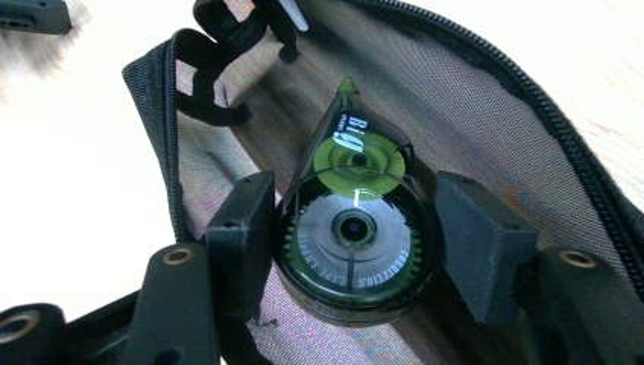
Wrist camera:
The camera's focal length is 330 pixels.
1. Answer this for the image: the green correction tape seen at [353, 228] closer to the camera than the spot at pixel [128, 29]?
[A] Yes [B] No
A
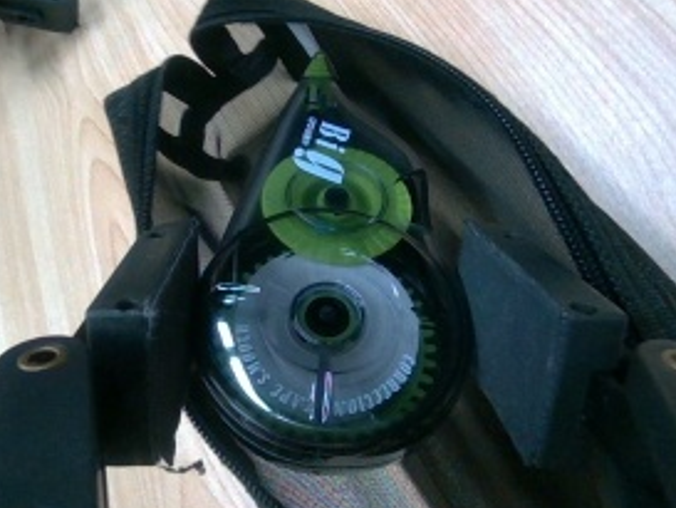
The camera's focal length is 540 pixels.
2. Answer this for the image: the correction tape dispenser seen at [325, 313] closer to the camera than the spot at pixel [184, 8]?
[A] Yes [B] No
A
